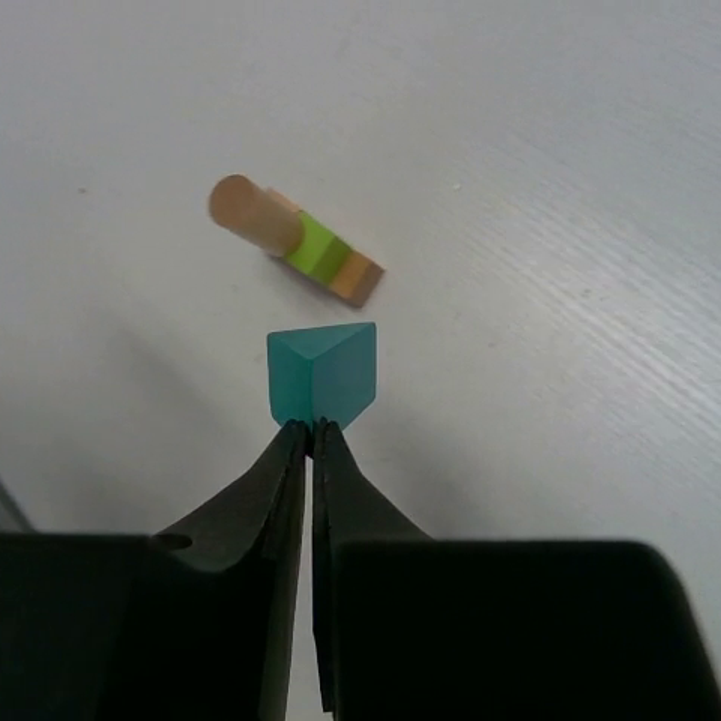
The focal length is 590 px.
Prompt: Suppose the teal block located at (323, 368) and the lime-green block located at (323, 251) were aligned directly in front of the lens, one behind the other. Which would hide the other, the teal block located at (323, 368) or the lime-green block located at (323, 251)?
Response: the teal block

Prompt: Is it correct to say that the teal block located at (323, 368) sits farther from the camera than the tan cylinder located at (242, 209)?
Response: no

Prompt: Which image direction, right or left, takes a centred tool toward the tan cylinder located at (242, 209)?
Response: left

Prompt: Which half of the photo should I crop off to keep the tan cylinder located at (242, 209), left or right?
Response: right

